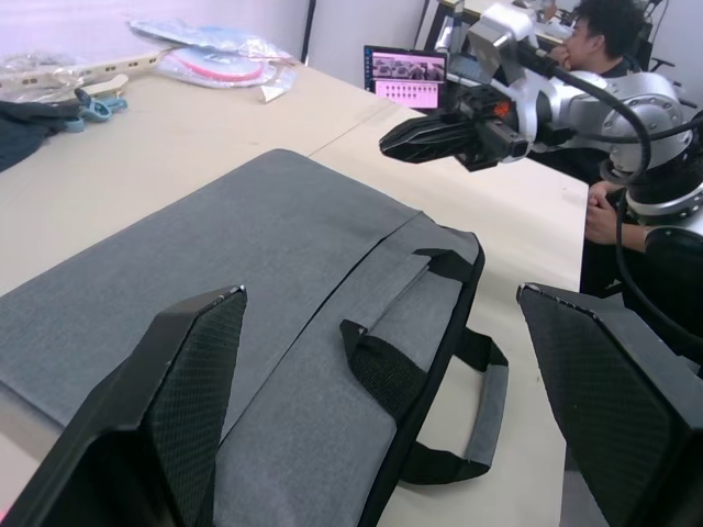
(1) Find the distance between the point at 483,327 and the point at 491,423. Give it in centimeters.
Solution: 10.7
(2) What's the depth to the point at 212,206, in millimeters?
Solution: 400
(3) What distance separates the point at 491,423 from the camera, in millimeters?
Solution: 330
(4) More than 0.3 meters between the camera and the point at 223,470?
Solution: no
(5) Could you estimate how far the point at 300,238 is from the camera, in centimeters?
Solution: 38.3
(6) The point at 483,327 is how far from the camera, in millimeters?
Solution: 416
